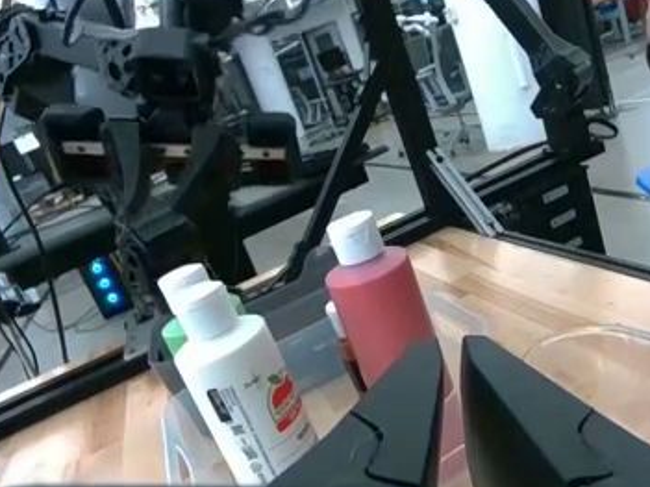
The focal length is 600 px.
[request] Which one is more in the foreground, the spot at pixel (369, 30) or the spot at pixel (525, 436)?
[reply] The spot at pixel (525, 436), by the look of it.
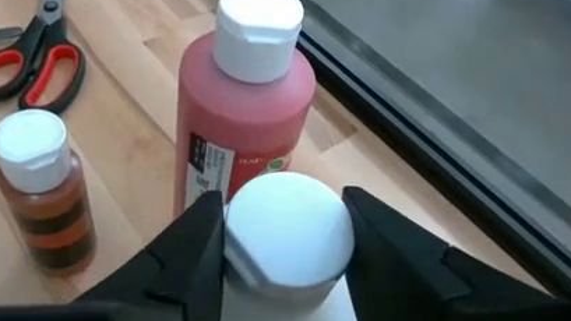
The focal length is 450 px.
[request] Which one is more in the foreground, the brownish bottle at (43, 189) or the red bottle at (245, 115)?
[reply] The red bottle, by the look of it.
